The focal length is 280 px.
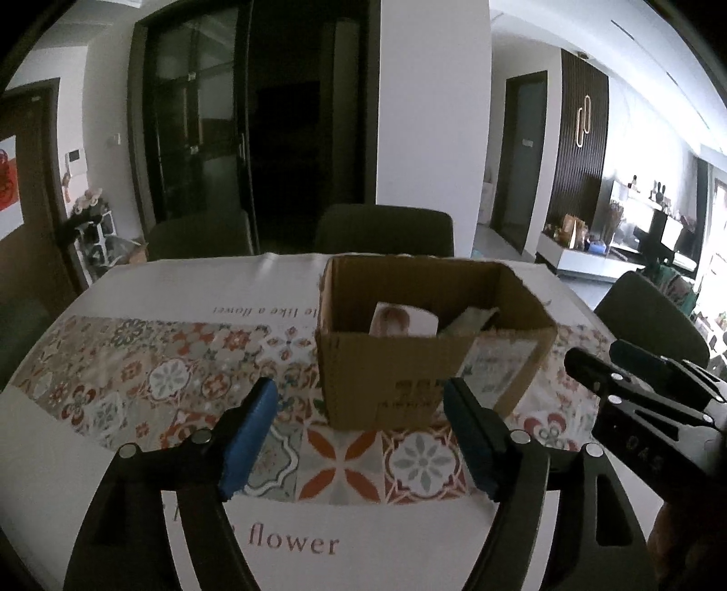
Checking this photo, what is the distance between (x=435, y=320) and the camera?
31.4 cm

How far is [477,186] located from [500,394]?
4.665 ft

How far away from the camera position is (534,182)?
236.3 cm

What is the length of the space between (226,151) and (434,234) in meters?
1.364

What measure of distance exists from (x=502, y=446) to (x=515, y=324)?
0.916 feet

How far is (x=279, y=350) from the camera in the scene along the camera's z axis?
41.9cm

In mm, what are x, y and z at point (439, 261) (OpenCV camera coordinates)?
(99, -60, 339)

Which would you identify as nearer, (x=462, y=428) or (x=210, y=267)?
(x=462, y=428)

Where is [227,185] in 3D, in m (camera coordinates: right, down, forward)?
(-0.807, -0.751, 1.441)

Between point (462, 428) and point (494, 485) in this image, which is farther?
point (462, 428)

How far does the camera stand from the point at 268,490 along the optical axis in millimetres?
239

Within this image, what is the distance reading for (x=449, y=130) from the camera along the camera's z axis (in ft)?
3.871

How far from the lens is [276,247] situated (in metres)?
1.723

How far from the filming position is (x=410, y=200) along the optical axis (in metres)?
1.415

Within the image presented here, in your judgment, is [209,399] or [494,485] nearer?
[494,485]

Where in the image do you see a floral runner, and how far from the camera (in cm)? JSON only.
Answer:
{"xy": [136, 378], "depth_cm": 34.2}

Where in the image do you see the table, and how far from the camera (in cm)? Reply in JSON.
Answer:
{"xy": [136, 282], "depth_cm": 59.7}

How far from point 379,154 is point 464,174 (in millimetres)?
475

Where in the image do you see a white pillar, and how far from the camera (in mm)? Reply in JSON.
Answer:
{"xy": [432, 114], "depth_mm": 1132}

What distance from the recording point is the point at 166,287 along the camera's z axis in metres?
0.575

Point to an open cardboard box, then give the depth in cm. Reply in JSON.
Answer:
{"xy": [423, 378], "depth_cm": 24.8}
